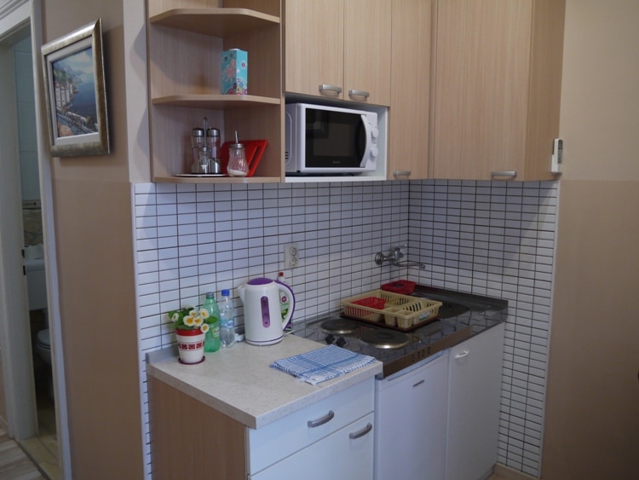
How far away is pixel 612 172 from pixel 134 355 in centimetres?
204

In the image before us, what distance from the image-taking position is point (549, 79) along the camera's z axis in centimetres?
217

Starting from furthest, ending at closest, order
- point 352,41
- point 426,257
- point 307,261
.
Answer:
1. point 426,257
2. point 307,261
3. point 352,41

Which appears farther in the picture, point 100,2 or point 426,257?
point 426,257

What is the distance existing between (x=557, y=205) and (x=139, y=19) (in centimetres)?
188

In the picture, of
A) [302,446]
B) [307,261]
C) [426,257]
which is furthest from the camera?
[426,257]

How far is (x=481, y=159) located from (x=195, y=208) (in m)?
1.23

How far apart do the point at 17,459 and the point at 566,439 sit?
2.84 meters

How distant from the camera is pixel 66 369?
218cm

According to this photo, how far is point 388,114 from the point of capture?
2.15m

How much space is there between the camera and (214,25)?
1728mm

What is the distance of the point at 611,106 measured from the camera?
7.04ft

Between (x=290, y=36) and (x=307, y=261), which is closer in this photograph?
(x=290, y=36)

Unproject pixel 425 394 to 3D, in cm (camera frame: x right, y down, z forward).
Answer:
(43, 62, 205)

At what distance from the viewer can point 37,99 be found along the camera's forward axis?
212 centimetres

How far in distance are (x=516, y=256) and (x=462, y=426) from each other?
847mm

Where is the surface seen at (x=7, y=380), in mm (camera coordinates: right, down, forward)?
(-1766, 795, 2889)

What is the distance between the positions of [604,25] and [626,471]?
1922 millimetres

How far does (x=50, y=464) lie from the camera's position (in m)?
2.67

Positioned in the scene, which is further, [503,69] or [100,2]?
[503,69]

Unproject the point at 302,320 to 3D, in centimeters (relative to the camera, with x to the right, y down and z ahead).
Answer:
(-8, 36, 232)

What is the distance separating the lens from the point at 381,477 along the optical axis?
1.86 metres

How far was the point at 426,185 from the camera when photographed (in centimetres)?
281
